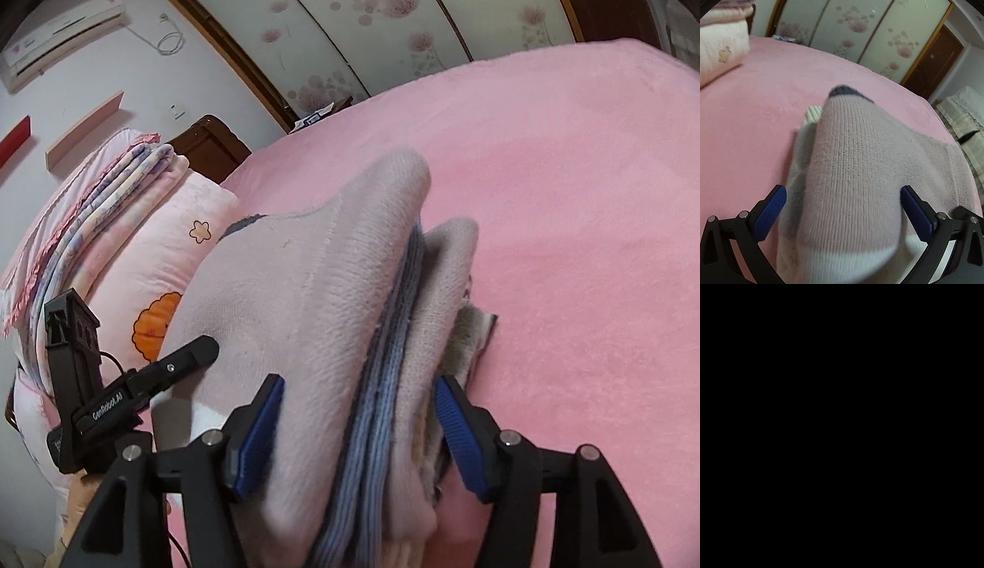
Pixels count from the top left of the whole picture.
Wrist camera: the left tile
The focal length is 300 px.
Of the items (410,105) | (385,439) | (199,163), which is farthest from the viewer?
(199,163)

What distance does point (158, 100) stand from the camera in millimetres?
1159

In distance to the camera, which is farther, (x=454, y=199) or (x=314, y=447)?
(x=454, y=199)

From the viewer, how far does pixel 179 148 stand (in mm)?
1205

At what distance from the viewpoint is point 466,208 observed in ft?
1.116

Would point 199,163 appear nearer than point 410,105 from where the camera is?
No

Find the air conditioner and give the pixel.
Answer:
(67,35)

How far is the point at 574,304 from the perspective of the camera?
19.1cm

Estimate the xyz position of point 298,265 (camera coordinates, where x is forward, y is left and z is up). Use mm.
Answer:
(175, 31, 11)

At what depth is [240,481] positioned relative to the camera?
0.061 m

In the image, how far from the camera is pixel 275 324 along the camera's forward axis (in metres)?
0.156

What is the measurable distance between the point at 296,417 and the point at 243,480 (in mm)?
30

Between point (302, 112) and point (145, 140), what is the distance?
5.364 ft

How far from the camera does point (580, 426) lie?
13.7 centimetres

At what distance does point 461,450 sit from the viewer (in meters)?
0.078

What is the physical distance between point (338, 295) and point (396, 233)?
3.4cm

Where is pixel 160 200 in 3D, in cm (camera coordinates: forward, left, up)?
(61.1, 47.8, 22.0)

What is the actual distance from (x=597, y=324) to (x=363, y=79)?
1951 mm
